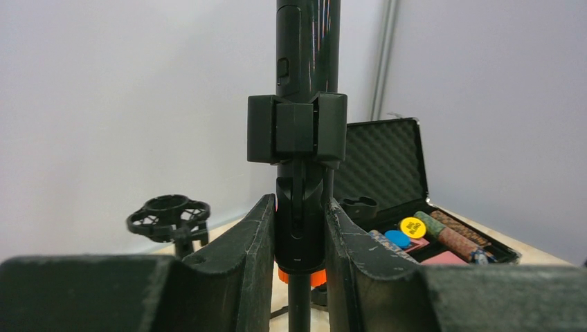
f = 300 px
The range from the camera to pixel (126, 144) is 0.507 m.
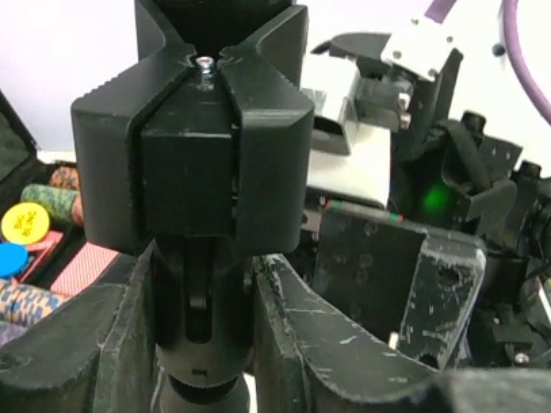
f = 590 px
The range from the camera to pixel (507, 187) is 0.355 m.
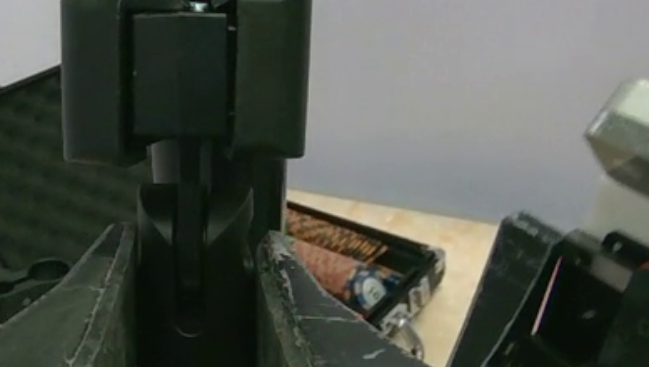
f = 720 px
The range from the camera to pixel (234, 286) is 0.124 m.
